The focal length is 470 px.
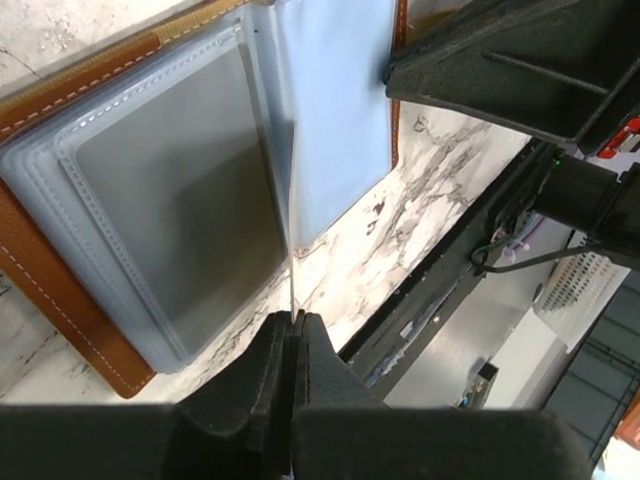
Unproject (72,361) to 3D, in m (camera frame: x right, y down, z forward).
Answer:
(-0.075, 0.037, 0.141)

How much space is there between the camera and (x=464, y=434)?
0.032 m

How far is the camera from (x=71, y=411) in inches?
1.29

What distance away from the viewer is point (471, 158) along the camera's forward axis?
32.0 cm

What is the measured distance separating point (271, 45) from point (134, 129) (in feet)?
0.159

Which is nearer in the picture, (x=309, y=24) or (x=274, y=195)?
(x=309, y=24)

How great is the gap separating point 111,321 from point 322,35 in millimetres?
106

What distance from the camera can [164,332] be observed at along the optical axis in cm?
14.5

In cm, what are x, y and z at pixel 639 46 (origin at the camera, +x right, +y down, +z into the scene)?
(10.9, -6.6, 16.4)

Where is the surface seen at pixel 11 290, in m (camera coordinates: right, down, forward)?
(-0.077, 0.012, 0.116)

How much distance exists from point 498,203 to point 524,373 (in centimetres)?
226.0

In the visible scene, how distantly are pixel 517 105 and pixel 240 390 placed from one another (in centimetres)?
16.4

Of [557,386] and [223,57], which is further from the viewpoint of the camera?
[557,386]

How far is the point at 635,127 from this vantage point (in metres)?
0.181

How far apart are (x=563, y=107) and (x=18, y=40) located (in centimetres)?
18.5

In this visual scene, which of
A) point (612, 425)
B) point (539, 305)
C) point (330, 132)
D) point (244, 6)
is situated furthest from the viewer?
point (612, 425)

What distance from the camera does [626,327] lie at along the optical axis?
7.782ft

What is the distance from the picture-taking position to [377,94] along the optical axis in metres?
0.185

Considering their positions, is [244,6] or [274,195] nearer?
[244,6]

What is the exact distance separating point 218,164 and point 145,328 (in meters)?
0.053

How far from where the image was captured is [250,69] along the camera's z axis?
0.418 feet

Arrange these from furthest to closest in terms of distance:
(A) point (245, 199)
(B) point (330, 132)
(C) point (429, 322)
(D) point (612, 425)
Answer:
(D) point (612, 425) → (C) point (429, 322) → (B) point (330, 132) → (A) point (245, 199)

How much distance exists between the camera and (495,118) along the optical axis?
0.191m
